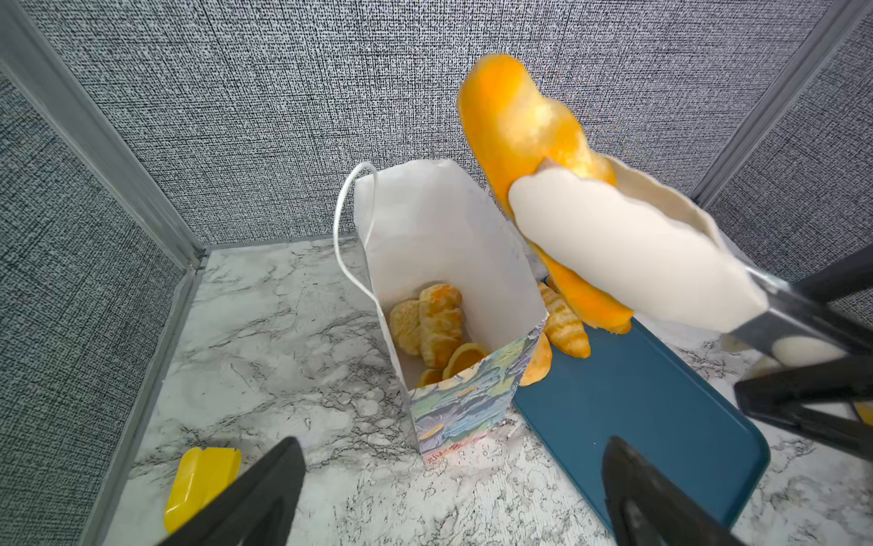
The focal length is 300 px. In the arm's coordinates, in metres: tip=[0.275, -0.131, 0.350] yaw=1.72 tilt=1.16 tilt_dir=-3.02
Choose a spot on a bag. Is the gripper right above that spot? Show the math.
Bag: pixel (434, 232)
Where the gripper would land: (428, 526)
Error right in the image ≈ -0.004 m
Error up in the image ≈ 0.288 m
Image right, in the arm's axes = (cos(yaw), sin(yaw)) = (cos(1.72), sin(1.72)) = (-0.149, 0.989)
Image up, in the arm's axes = (-sin(yaw), cos(yaw)) = (-0.989, -0.149)
Move = error right · image right + error up · image up = -0.004 · (-0.149, 0.989) + 0.288 · (-0.989, -0.149) = (-0.284, -0.047) m
New position = tip + move = (0.275, -0.131) + (-0.284, -0.047) = (-0.009, -0.178) m
Length of the move = √((-0.284)² + (-0.047)²) = 0.288 m
Lined up (within 0.02 m)? 0.288 ≥ 0.02, so no
